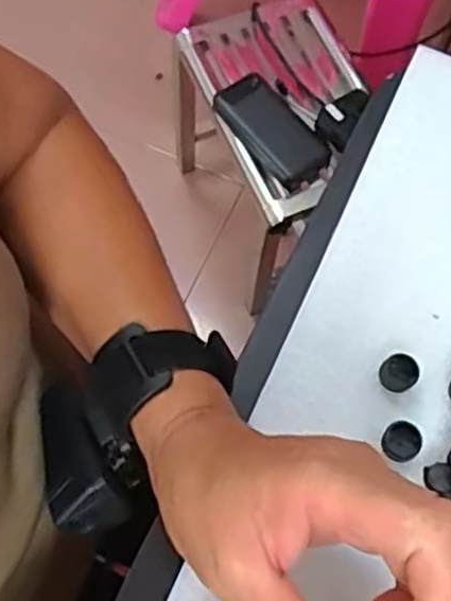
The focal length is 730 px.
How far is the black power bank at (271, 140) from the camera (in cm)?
91.4
